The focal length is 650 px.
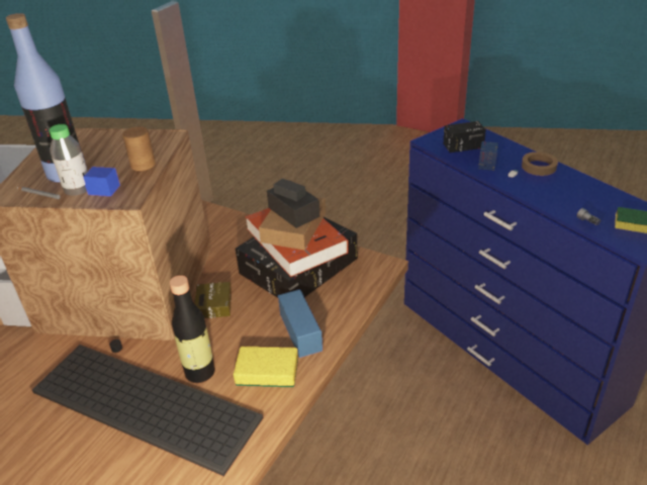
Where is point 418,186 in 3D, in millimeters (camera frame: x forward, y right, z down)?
(2296, 334, -198)

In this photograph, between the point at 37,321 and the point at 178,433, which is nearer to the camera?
the point at 178,433

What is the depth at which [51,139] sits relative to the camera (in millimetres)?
1184

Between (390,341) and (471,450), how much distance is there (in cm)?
54.8

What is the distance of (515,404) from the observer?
225.3 cm

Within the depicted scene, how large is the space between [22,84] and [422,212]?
1487 millimetres

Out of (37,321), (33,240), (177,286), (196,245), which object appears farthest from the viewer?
(196,245)

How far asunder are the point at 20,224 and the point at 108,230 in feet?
0.552

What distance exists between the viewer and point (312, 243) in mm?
1398

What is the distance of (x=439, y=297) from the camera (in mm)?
2441

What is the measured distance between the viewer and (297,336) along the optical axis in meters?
1.251

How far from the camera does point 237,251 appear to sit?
145.4cm

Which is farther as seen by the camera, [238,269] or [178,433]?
[238,269]

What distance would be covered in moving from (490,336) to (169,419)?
141.5 centimetres

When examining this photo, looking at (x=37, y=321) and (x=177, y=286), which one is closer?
(x=177, y=286)

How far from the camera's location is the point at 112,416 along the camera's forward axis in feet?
3.835

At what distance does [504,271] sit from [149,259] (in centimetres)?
125.9

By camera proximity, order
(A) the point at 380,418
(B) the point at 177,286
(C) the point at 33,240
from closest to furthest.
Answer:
(B) the point at 177,286, (C) the point at 33,240, (A) the point at 380,418

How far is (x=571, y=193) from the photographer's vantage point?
192.9cm

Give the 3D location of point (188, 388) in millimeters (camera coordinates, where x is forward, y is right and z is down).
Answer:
(1217, -253, 273)

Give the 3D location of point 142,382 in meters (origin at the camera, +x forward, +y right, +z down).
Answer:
(1.230, -0.343, 0.265)

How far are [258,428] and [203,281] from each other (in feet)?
1.444

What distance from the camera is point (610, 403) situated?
204.1 centimetres
